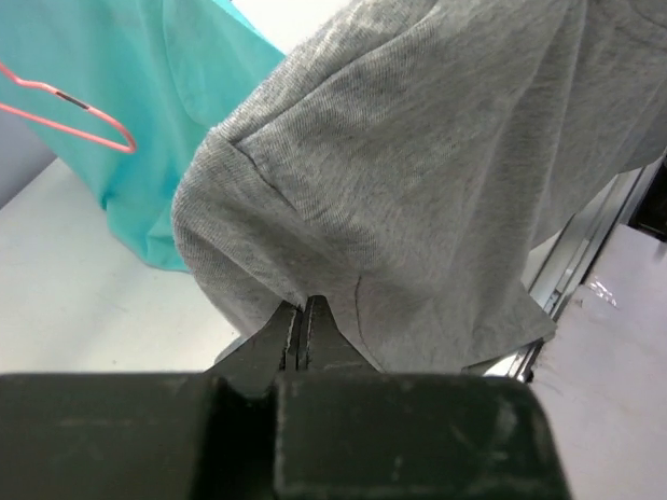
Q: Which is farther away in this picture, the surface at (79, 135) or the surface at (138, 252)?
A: surface at (138, 252)
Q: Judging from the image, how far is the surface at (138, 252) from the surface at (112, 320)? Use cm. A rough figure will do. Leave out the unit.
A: 9
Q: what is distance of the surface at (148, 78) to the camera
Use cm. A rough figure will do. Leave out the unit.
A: 34
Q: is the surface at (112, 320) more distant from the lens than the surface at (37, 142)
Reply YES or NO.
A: NO
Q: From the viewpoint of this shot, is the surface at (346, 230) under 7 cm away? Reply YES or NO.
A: NO
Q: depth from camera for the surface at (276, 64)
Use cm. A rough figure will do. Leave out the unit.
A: 29
